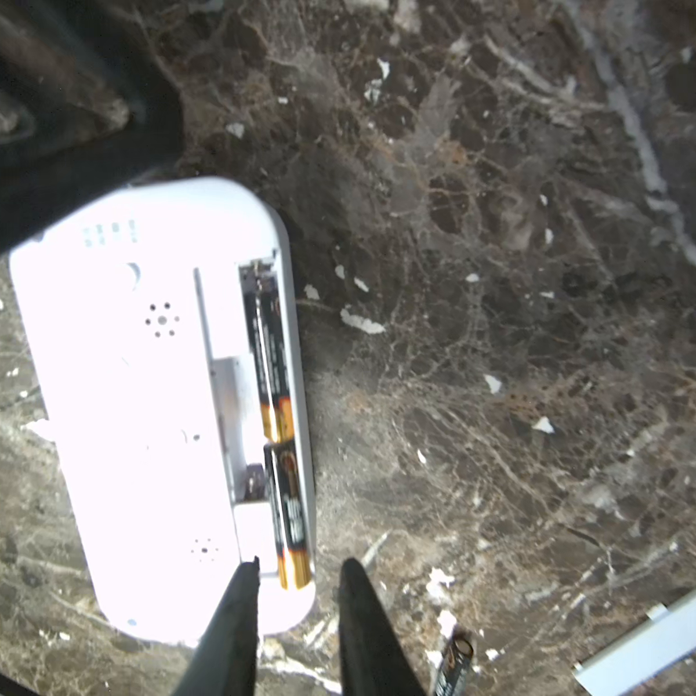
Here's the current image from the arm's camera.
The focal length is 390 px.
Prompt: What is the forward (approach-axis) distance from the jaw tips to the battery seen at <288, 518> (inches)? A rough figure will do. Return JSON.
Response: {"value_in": 1}

